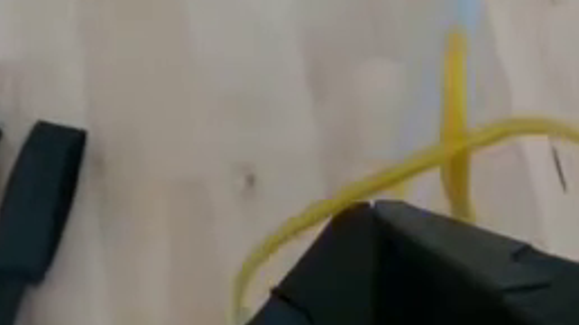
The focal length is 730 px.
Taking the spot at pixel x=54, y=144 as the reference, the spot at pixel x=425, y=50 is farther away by 4.7 centimeters.
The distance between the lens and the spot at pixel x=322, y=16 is 30.5 centimeters.
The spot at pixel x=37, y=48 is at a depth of 28.4 centimeters.
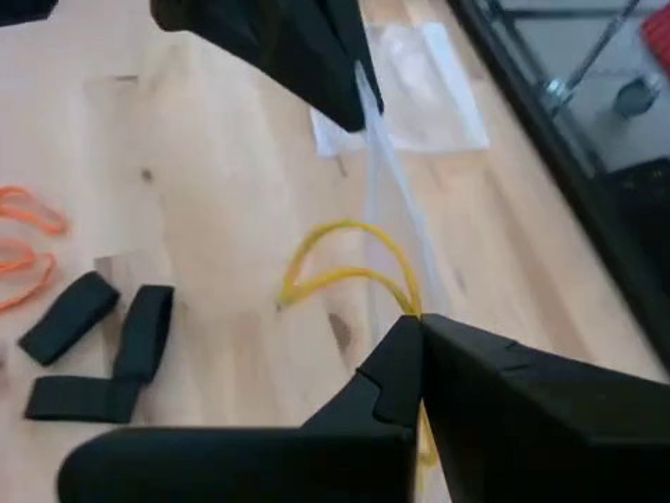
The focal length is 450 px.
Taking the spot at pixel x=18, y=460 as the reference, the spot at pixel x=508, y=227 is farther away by 11.3 centimeters.
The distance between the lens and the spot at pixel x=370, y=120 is 13.9 centimeters.
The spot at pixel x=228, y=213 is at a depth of 32.2 centimeters.
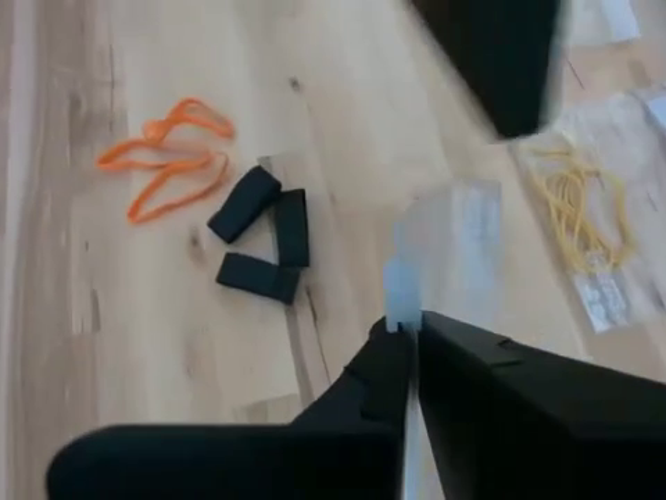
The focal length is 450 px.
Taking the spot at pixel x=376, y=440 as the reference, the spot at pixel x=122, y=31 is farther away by 34.1 centimeters.
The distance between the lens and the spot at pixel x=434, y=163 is 31.6 centimeters.
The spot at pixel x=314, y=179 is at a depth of 31.8 centimeters.
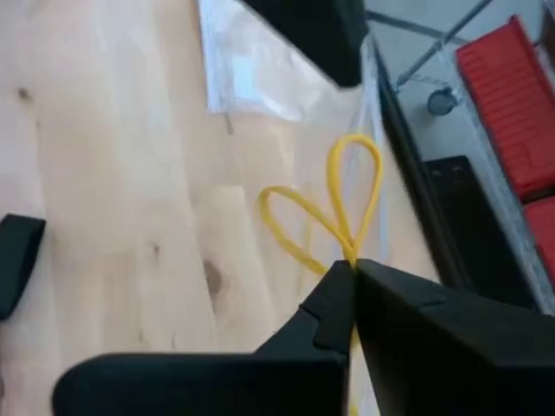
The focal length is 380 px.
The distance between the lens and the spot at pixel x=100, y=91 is 28.6 centimeters.
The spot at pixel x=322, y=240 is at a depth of 31.8 centimeters.
